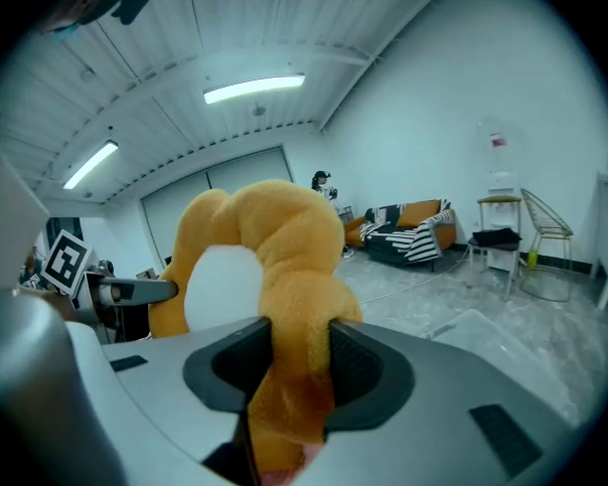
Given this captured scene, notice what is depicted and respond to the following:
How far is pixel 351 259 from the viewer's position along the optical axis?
97.10 inches

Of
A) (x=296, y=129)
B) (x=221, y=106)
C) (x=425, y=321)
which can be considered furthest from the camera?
(x=296, y=129)

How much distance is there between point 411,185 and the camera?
5.972ft

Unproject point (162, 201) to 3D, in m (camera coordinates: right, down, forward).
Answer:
(-3.014, -0.872, 2.483)

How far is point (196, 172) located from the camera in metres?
2.644

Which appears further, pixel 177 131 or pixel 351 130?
pixel 351 130

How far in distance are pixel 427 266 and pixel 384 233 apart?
0.680 meters

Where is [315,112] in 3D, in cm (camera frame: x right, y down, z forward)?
(25.5, -271.1, 257.9)

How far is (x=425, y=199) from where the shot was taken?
1.698m

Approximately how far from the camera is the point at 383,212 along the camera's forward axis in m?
2.427

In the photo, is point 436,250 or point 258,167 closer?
point 436,250

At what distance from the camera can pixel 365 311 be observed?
4.091ft

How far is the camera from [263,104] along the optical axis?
75.79 inches

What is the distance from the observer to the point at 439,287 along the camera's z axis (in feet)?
3.629

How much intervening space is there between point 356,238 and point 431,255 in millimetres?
1281

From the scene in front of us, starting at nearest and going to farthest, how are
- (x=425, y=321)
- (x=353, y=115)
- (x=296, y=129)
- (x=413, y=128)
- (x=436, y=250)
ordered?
(x=425, y=321), (x=436, y=250), (x=413, y=128), (x=353, y=115), (x=296, y=129)

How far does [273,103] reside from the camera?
1973 mm

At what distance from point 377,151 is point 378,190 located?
0.658m

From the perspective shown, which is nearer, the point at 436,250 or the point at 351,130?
the point at 436,250

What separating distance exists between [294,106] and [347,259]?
2.930m

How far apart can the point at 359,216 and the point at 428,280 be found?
2.135 metres

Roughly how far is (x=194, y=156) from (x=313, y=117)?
8.706 feet

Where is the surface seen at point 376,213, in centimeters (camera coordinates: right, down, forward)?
(130.9, -52.0, 257.0)
